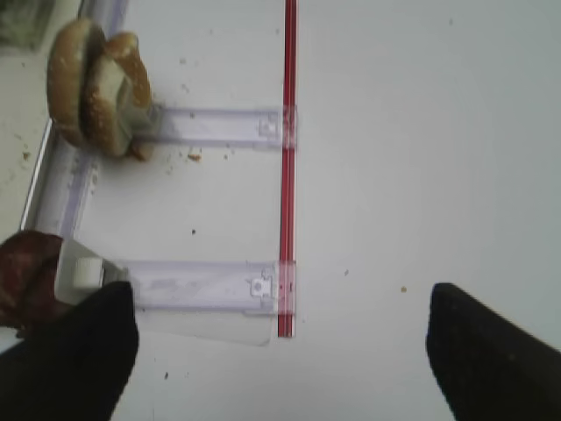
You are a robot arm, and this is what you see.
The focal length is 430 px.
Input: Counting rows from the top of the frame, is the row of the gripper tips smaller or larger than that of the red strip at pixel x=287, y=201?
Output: larger
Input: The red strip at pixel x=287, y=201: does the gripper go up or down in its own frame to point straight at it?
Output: down
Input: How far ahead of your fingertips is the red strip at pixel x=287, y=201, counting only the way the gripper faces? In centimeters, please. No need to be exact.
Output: ~21 cm
